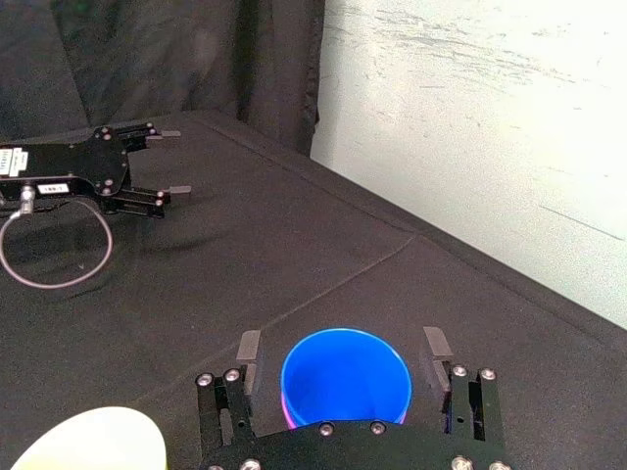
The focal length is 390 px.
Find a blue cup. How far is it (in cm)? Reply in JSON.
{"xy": [345, 377], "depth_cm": 22.8}
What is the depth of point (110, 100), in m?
0.701
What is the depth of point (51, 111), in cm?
65.3
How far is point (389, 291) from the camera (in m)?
0.378
